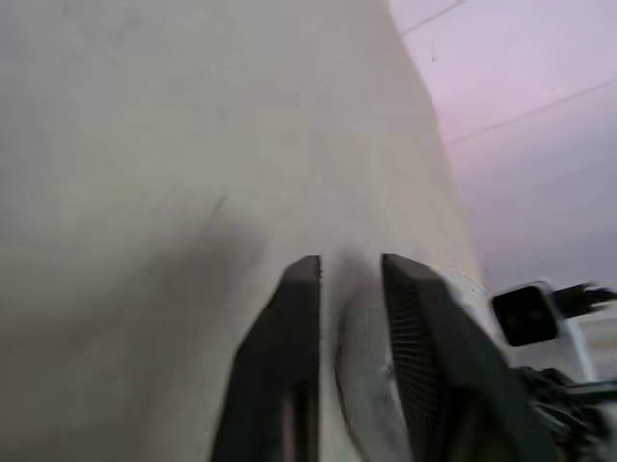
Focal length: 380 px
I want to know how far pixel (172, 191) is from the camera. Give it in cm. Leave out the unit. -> 11.4
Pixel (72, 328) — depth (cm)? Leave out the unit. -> 8.2
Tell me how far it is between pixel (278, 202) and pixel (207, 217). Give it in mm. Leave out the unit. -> 43
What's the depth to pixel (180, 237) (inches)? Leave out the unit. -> 4.4
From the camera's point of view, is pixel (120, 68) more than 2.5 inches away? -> Yes
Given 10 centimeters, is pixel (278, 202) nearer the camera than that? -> No
